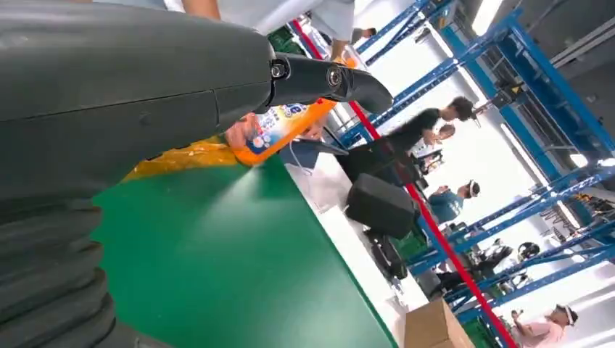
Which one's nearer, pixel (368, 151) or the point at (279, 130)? point at (279, 130)
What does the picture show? A dark robot gripper is over a green surface near a shiny orange package, with people and blue metal frames in the background.
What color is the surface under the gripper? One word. Green
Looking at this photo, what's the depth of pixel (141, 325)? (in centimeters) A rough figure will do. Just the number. 27
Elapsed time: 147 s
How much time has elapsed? 147 seconds have elapsed.
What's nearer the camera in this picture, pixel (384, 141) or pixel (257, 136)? pixel (257, 136)
